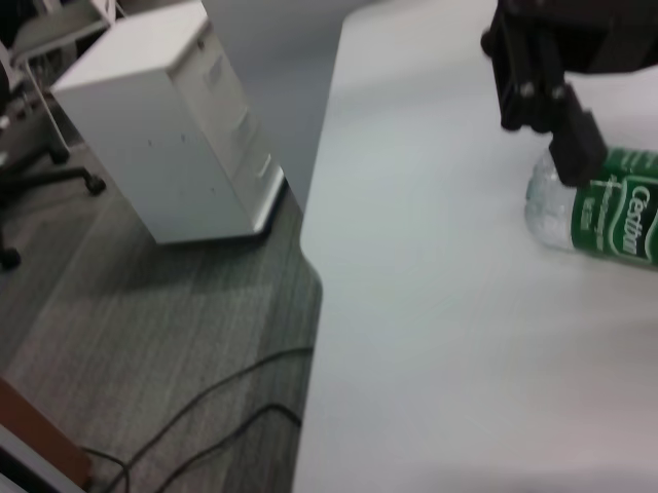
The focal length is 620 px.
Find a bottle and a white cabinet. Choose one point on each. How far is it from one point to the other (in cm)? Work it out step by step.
Bottle: at (607, 211), depth ≈ 31.3 cm
White cabinet: at (176, 135), depth ≈ 149.4 cm
Difference across the image ≈ 57.4 cm
Depth difference = 149.4 - 31.3 = 118.1 cm
Straight-line distance = √(difference across the image² + depth difference²) = √(57.4² + 118.1²) = 131.3 cm
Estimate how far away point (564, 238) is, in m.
0.34
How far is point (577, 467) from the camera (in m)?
0.28
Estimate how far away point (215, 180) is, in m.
1.59
